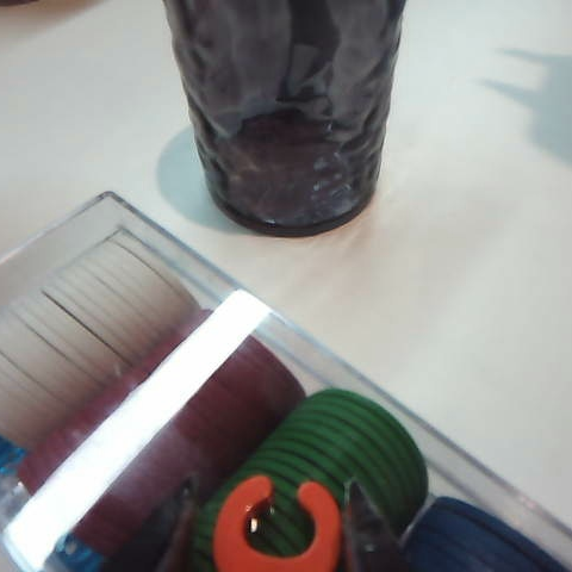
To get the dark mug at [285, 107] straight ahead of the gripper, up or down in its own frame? Shift up.
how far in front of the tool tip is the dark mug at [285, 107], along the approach 105 mm more.
